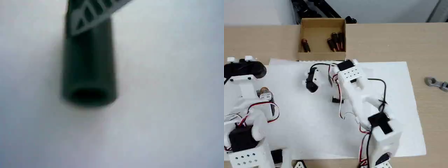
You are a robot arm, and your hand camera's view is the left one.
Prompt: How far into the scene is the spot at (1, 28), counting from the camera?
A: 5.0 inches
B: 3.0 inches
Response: A: 5.0 inches

